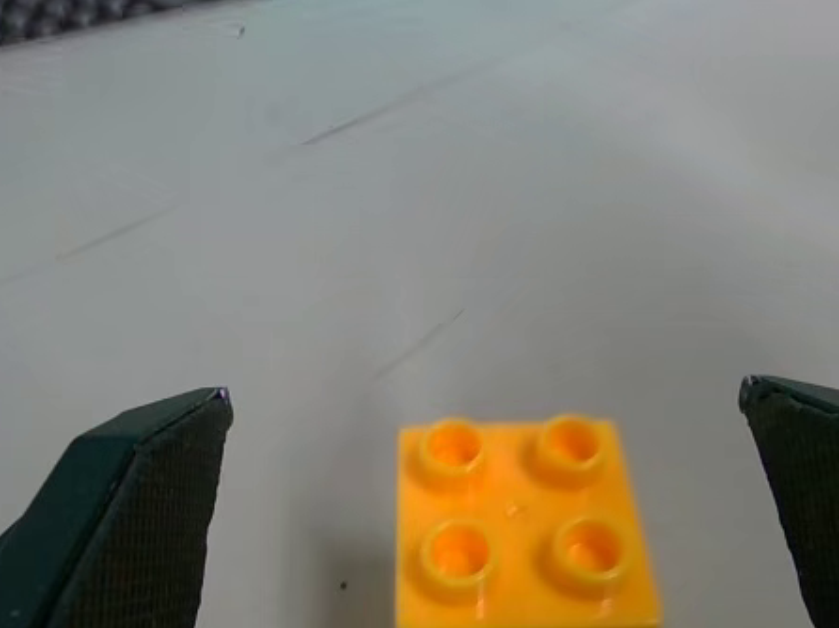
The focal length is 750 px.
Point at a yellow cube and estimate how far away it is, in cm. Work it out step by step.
Location: (523, 578)
Edge pixels: (396, 582), (654, 574)
Size in the image = √((654 − 396)² + (582 − 574)²) = 258 px
True size ≈ 3.3 cm
Depth = focal length × true size / size in the image = 750 × 3.3 / 258 = 9.6 cm
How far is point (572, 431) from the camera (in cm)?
11.0
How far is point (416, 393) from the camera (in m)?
0.17
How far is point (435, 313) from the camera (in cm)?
18.6
